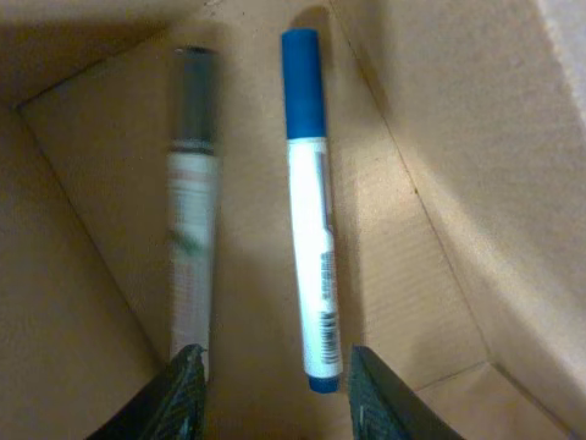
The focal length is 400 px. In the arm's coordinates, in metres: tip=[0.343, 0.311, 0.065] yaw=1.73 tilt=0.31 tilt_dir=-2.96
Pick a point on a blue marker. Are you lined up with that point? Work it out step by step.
Blue marker: pixel (304, 108)
Spot straight below the gripper: (280, 281)
Gap right in the picture ≈ 0.008 m
Gap up in the picture ≈ 0.069 m
Picture right, in the arm's axes = (cos(yaw), sin(yaw)) = (cos(1.73), sin(1.73)) = (-0.159, 0.987)
Picture up, in the arm's axes = (-sin(yaw), cos(yaw)) = (-0.987, -0.159)
Move = gap right × picture right + gap up × picture up = 0.008 × (-0.159, 0.987) + 0.069 × (-0.987, -0.159) = (-0.069, -0.003) m
New position = tip + move = (0.343, 0.311) + (-0.069, -0.003) = (0.274, 0.308) m
Distance to move = √((-0.069)² + (-0.003)²) = 0.069 m
Lined up (within 0.02 m)? 0.069 ≥ 0.02, so no
